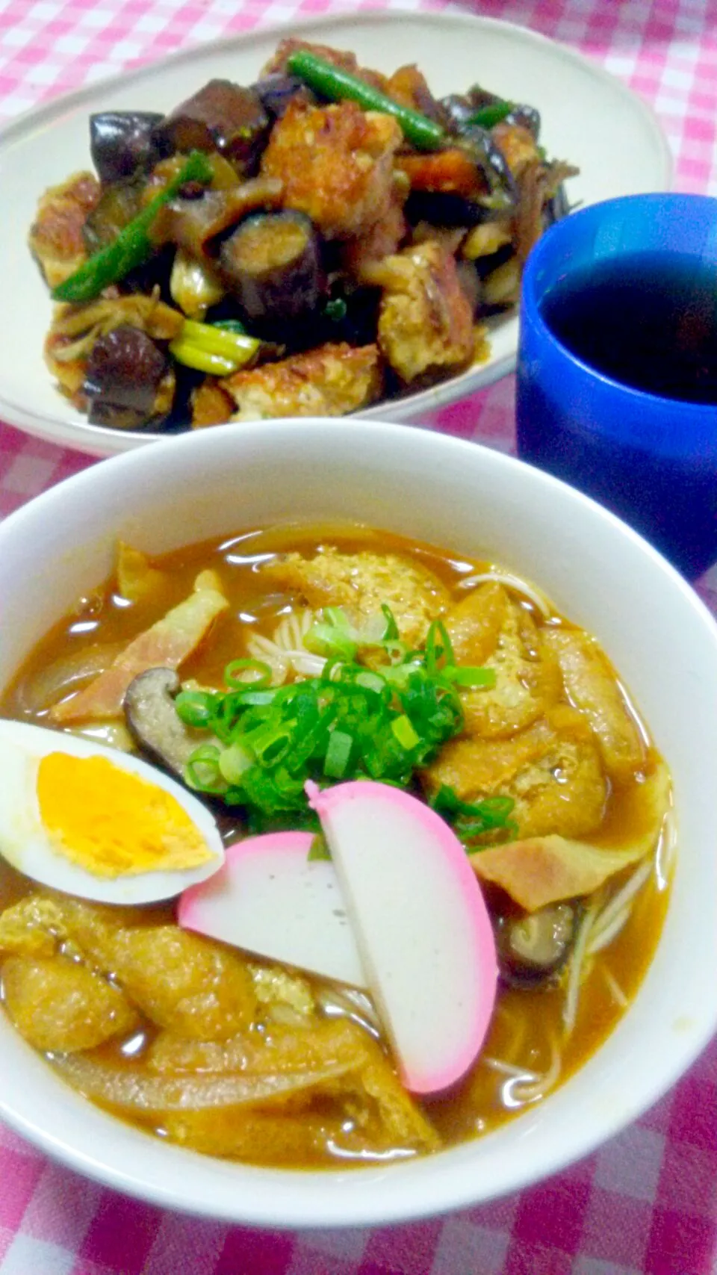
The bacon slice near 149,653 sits 40.4 cm from the camera.
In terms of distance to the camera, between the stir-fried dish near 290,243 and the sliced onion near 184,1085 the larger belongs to the stir-fried dish.
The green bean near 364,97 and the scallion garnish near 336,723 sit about 30.0 cm from each other.
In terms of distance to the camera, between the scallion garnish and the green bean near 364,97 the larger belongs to the green bean.
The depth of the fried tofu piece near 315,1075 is 33.5 cm.
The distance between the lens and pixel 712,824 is 35.4 cm.
